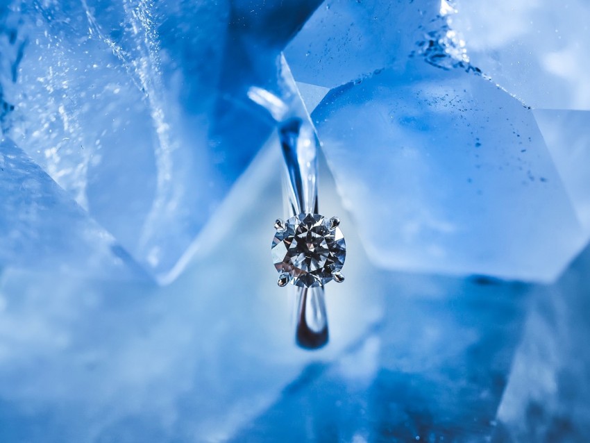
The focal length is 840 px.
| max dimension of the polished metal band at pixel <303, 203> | 2.0 centimetres |
